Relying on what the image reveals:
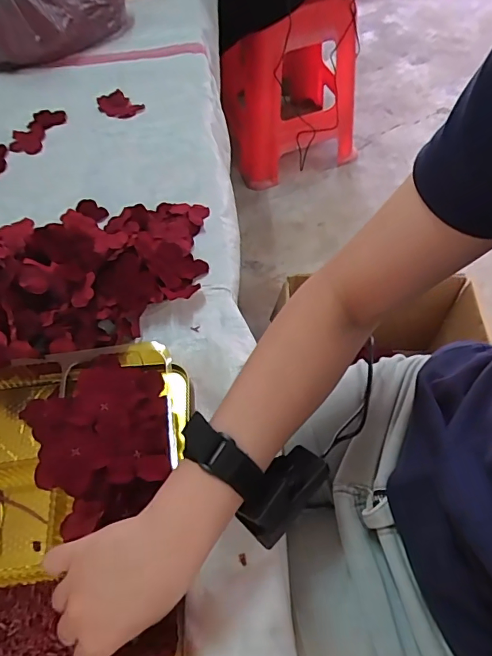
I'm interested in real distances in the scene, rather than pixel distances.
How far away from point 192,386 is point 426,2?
2390mm

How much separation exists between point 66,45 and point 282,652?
91.0cm

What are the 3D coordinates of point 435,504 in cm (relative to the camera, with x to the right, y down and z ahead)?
(12.6, 11.7, 30.1)

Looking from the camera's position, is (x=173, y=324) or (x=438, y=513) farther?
(x=173, y=324)

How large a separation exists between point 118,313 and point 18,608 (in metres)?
0.263

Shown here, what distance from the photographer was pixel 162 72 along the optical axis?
2.405 ft

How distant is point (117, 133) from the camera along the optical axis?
0.647 m

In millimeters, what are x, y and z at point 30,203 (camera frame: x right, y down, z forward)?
(-278, -161, 589)

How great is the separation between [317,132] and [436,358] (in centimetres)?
116.9

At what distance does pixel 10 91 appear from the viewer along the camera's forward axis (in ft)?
2.409

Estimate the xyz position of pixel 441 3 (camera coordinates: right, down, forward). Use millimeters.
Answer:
(869, -1441, 2063)

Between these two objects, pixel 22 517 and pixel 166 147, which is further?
pixel 166 147

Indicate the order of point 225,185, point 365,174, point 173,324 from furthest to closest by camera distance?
point 365,174
point 225,185
point 173,324

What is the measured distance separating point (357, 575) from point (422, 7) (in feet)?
8.062

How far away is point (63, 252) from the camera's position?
46.6cm

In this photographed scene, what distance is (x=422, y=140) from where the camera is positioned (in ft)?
5.152

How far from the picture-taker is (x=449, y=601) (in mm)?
297

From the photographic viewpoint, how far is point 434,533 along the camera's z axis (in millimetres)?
295

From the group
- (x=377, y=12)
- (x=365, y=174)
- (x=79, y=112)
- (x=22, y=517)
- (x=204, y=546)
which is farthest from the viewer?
(x=377, y=12)

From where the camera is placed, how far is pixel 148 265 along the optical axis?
49.1 cm

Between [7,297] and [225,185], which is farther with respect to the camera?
[225,185]

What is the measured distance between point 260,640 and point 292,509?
0.103 metres

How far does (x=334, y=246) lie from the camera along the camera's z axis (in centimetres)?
135.3
